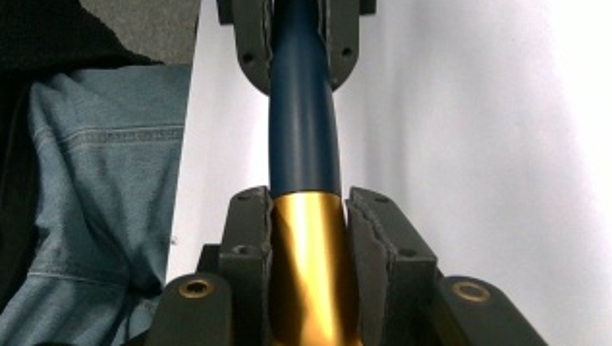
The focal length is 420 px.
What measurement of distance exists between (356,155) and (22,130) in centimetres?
23.2

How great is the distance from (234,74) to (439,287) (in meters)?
0.184

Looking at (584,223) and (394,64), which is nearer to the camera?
(584,223)

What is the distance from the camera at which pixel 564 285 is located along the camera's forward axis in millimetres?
180

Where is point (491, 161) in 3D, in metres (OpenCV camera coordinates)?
(0.085, -0.005, 0.202)

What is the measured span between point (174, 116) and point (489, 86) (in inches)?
8.53

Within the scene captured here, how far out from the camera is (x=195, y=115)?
0.216 meters

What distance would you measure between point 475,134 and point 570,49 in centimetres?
6.9

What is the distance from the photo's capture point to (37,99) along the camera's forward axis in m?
0.290

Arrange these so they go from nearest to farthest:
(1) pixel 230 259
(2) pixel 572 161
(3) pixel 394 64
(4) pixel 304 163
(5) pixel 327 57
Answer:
(1) pixel 230 259, (4) pixel 304 163, (5) pixel 327 57, (2) pixel 572 161, (3) pixel 394 64

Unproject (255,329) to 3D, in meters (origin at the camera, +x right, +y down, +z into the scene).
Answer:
(-0.008, 0.026, 0.067)

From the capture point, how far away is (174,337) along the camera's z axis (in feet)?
0.167

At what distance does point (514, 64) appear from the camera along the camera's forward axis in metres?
0.222

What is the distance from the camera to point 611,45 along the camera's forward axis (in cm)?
22.4

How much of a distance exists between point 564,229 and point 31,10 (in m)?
0.355

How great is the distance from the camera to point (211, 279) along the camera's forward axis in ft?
0.207

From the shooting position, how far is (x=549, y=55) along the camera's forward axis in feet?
0.732

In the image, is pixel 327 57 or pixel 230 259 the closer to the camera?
pixel 230 259

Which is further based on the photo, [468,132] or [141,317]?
[141,317]

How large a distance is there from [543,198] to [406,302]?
15.5 cm

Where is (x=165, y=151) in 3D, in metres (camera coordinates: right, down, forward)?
(-0.107, -0.016, 0.311)

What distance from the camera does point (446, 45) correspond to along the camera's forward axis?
8.97 inches

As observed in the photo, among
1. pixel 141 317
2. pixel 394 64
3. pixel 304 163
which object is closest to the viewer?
pixel 304 163
